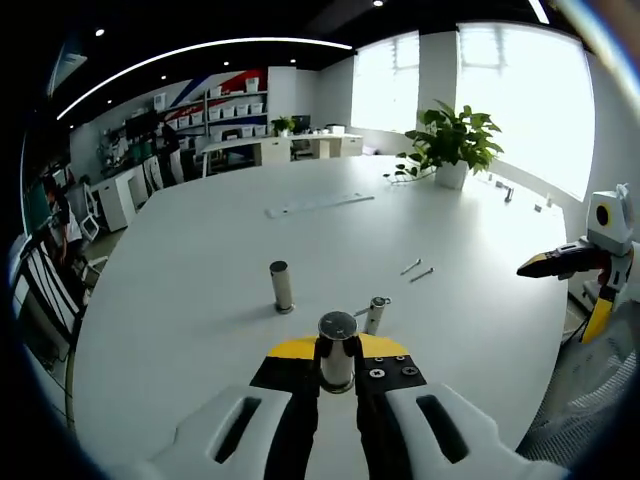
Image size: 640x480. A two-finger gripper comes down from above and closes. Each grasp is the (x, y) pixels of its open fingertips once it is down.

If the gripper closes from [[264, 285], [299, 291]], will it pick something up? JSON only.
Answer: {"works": true}

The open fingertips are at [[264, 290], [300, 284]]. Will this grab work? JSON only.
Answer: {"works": true}

